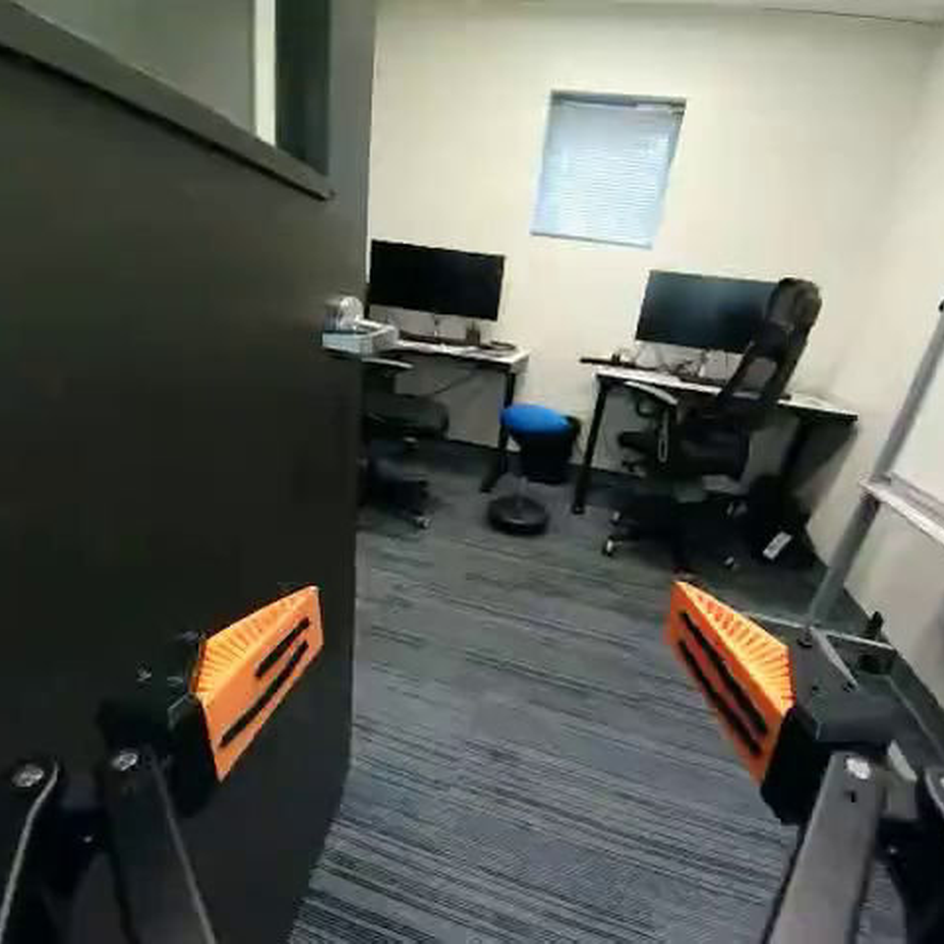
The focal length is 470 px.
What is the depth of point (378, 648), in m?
1.486
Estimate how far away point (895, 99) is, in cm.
215.2
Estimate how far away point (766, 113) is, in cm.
231.5
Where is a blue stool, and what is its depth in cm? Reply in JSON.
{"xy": [537, 431], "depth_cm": 207.5}
